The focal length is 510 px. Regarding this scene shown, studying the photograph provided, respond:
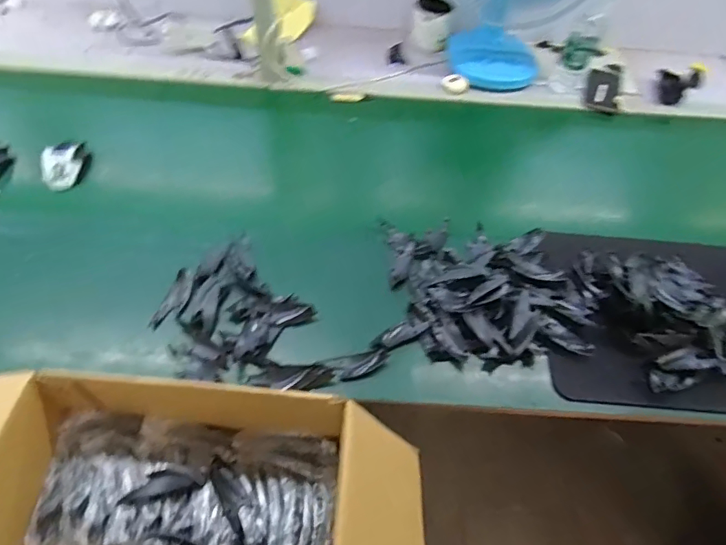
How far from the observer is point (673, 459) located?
1.531 m

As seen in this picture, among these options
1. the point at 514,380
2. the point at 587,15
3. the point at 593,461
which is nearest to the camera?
the point at 514,380

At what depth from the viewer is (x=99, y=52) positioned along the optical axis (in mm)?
1219

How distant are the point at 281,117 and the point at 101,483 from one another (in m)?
0.862

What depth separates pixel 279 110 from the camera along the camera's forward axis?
1.175 m

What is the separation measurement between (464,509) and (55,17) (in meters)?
1.599

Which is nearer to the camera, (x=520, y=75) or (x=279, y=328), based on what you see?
(x=279, y=328)

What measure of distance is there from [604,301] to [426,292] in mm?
268

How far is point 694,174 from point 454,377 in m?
1.309

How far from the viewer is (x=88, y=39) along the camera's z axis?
1227 millimetres

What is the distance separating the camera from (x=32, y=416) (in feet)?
1.868

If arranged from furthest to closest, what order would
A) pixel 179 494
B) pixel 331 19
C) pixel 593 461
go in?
pixel 593 461
pixel 331 19
pixel 179 494

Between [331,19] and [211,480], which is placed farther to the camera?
[331,19]

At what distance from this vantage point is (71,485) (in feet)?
2.000

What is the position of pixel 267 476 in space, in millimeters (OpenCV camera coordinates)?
(-119, 254, 630)

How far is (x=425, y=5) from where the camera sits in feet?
3.956

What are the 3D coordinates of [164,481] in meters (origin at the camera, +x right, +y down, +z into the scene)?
(-0.236, 0.249, 0.601)

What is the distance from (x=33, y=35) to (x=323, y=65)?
71.7 centimetres

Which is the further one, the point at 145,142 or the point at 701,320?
the point at 145,142

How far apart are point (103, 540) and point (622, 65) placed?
1.386 meters

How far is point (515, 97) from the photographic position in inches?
46.27

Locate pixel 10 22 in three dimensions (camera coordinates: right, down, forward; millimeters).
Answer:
(-882, -623, 1264)

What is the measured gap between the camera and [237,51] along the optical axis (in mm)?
1213
